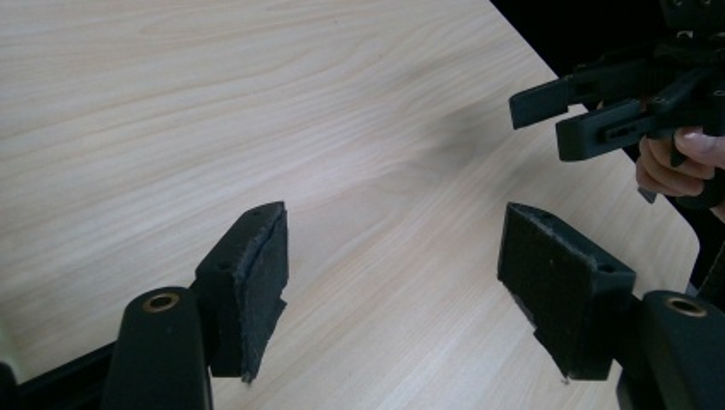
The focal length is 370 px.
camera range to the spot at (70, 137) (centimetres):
20
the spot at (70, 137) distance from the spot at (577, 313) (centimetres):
24
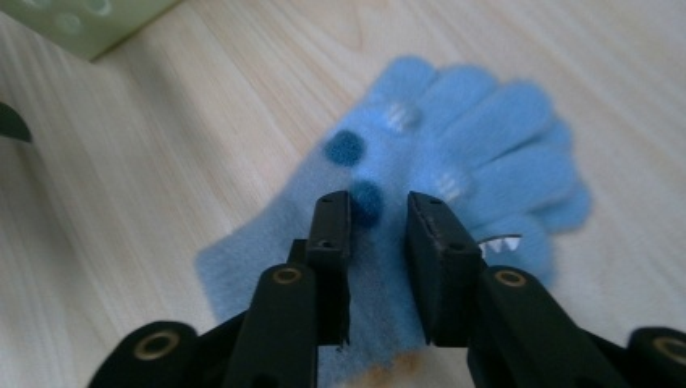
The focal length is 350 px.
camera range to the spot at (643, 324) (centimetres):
11
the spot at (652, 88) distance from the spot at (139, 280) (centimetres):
21
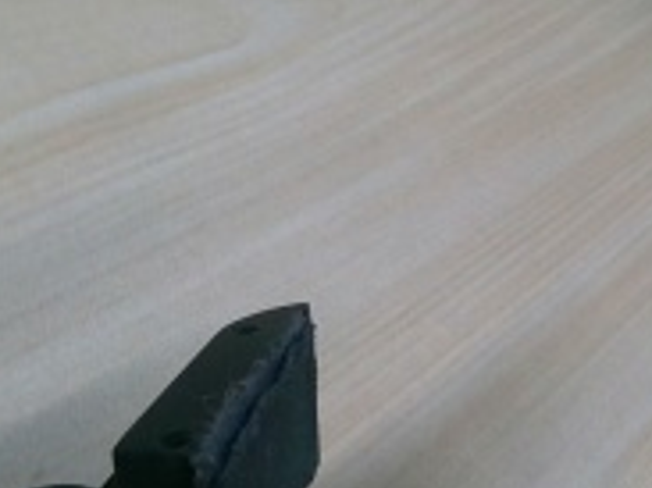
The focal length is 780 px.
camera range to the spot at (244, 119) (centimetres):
17
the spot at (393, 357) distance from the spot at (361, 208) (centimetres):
4
